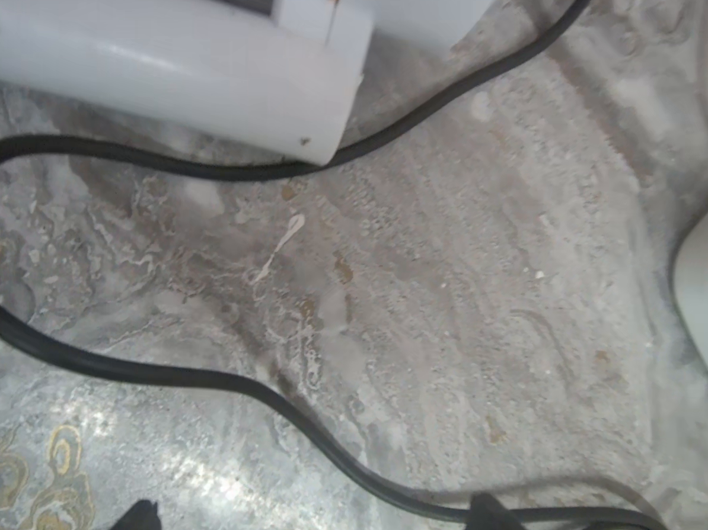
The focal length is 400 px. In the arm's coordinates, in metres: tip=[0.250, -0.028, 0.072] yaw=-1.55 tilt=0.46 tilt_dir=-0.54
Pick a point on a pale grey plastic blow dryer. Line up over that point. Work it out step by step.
Pale grey plastic blow dryer: pixel (99, 42)
Where the gripper would land: (277, 420)
Error right in the picture: about -0.047 m
Error up in the picture: about 0.107 m
Picture right, in the arm's axes = (cos(yaw), sin(yaw)) = (cos(-1.55), sin(-1.55)) = (0.021, -1.000)
Picture up, in the arm's axes = (-sin(yaw), cos(yaw)) = (1.000, 0.021)
Move = error right * picture right + error up * picture up = -0.047 * (0.021, -1.000) + 0.107 * (1.000, 0.021) = (0.106, 0.049) m
New position = tip + move = (0.250, -0.028) + (0.106, 0.049) = (0.356, 0.021) m
Length of the move = sqrt(0.106^2 + 0.049^2) = 0.117 m
Lined up before moving (within 0.02 m)? 0.117 >= 0.02, so no
